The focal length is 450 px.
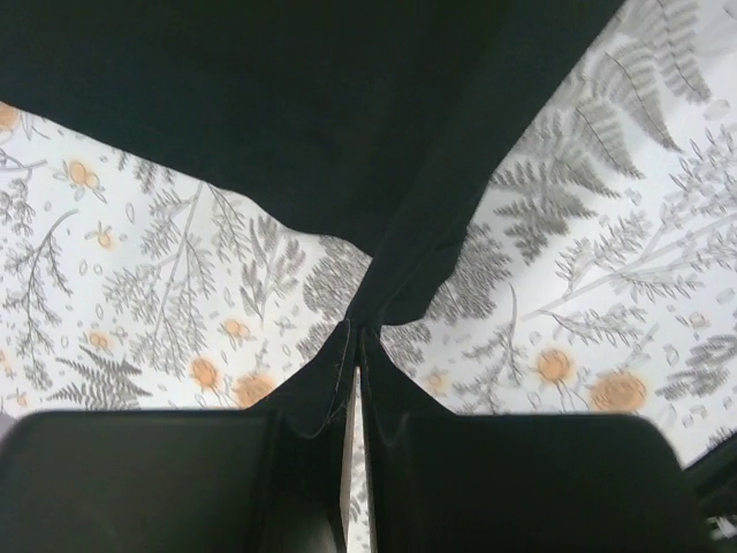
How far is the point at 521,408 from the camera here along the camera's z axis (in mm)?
266

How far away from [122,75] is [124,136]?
3.2cm

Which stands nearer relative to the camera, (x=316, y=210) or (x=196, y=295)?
(x=316, y=210)

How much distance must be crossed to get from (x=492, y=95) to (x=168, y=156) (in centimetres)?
17.4

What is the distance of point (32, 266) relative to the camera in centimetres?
30.2

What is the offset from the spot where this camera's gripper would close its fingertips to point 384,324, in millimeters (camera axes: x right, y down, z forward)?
(16, 7, 114)

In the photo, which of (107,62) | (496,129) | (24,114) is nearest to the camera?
(496,129)

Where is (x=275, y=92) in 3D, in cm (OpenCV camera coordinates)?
(-4.2, -9.4, 22.4)

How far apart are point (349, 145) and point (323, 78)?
34mm

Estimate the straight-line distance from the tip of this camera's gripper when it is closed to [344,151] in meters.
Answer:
0.115

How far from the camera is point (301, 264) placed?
0.261m

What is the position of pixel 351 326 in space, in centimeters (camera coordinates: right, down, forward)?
(-0.2, 1.4, 14.1)

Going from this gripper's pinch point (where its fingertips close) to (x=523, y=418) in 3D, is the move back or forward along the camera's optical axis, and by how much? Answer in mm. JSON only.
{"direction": "back", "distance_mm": 116}

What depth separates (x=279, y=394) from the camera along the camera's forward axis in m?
0.087

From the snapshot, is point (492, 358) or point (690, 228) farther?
point (492, 358)

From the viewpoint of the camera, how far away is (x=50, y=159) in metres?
0.269

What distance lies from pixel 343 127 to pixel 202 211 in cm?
9.8

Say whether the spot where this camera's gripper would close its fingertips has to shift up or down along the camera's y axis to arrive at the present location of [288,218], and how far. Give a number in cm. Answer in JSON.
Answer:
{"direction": "up", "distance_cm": 5.3}

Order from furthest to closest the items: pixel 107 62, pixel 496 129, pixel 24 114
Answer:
pixel 24 114 > pixel 107 62 > pixel 496 129

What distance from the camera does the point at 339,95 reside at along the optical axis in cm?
21.8

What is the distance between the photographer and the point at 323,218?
24.5cm

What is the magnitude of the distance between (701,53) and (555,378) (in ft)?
0.552

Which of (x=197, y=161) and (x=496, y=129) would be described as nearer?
(x=496, y=129)

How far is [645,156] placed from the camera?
0.674 feet

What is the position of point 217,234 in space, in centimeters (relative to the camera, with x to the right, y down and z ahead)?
(-8.4, -2.7, 26.5)

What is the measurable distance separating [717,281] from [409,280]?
0.496ft

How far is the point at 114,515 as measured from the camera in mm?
29
